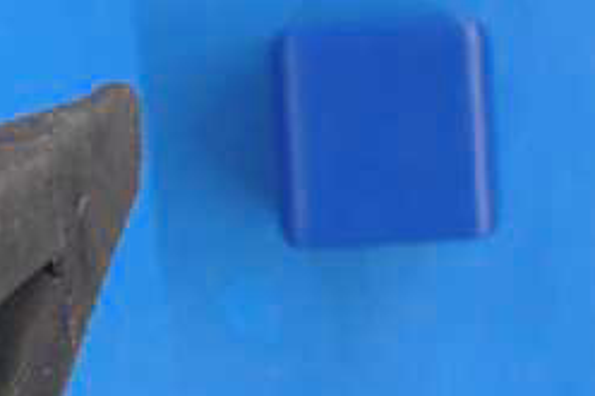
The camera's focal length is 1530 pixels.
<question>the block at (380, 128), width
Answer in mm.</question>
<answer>about 39 millimeters</answer>
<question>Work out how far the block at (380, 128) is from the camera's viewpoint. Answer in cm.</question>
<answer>about 28.0 centimeters</answer>
